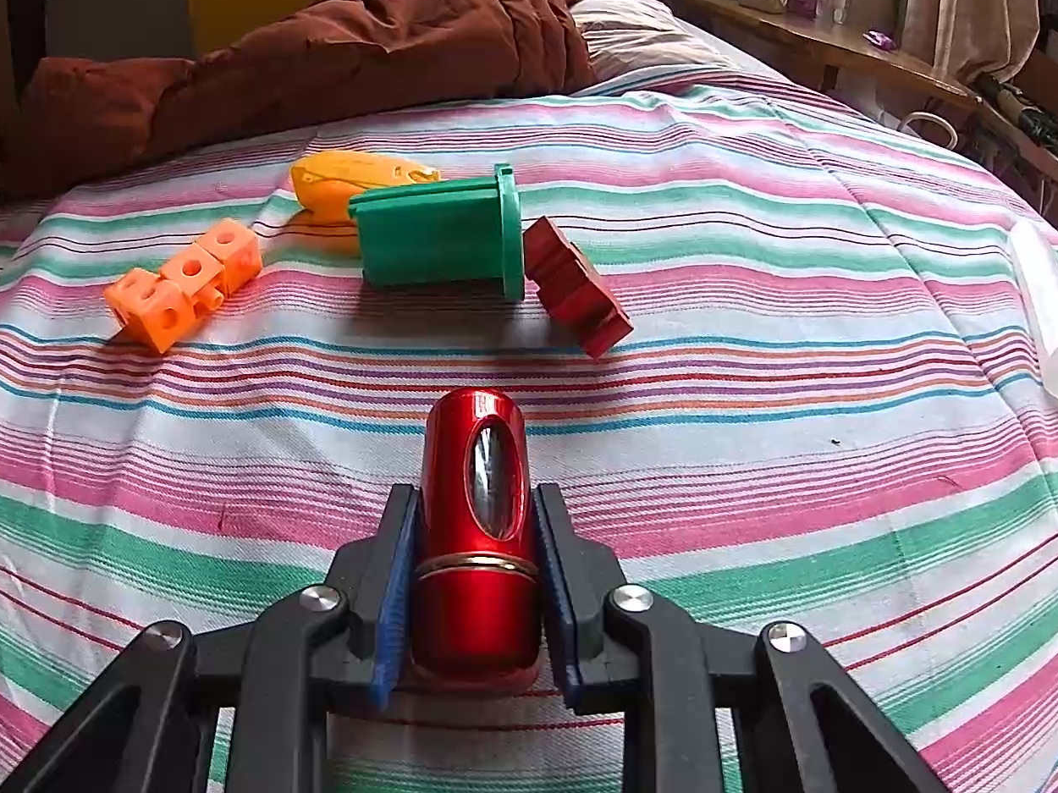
Prompt: Quick one: depth of the red metallic cylinder at pixel (x=477, y=533)?
Response: 3.9 inches

Prompt: Width of the red metallic cylinder at pixel (x=477, y=533) greater than 2 inches?
Response: no

Prompt: Who is nearer to the camera, the striped bedspread at pixel (x=782, y=448) or the orange cubes at pixel (x=185, y=283)?
Response: the striped bedspread

